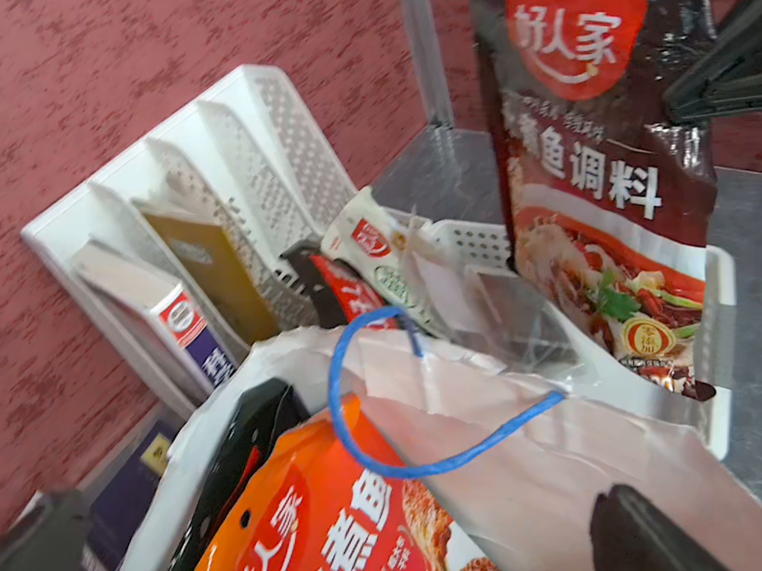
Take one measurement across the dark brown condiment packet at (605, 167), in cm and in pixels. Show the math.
Physical span: about 11.4 cm
Opposite edges: (498, 172), (712, 163)
Span in pixels = sqrt((712 - 498)^2 + (172 - 163)^2) = 214 px
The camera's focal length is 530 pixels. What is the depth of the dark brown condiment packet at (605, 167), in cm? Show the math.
Distance from the camera = focal length * physical span / span in pixels = 530 * 11.4 / 214 = 28.2 cm
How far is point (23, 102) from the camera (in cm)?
52.3
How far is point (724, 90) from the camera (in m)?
0.226
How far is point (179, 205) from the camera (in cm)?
55.7
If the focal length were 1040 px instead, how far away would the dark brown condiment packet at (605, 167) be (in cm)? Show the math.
Distance from the camera = focal length * physical span / span in pixels = 1040 * 11.4 / 214 = 55.4 cm
